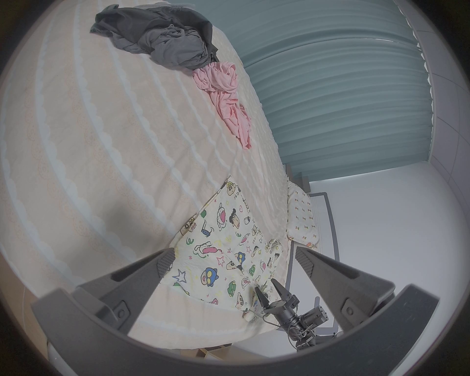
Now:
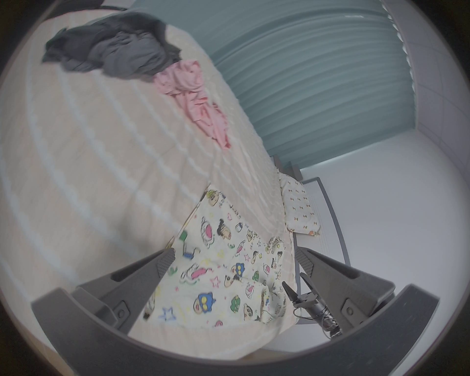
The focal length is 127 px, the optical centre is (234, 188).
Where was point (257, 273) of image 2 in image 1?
[254, 267]
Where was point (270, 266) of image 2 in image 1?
[266, 264]
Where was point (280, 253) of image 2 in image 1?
[277, 255]
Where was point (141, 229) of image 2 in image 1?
[171, 200]
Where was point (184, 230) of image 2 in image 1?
[204, 210]
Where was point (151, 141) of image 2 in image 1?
[188, 129]
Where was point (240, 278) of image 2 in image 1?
[240, 267]
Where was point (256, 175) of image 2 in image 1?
[267, 178]
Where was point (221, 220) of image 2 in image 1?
[234, 210]
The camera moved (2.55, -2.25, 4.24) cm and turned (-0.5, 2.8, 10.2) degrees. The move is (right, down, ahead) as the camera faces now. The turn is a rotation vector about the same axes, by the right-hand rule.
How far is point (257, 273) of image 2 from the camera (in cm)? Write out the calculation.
Same point in image 1: (254, 267)
Lens distortion: too large to triangulate
Estimated depth ≈ 39.3 cm
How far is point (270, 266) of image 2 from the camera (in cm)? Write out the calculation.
Same point in image 1: (266, 264)
Lens distortion: too large to triangulate
Estimated depth ≈ 46.3 cm
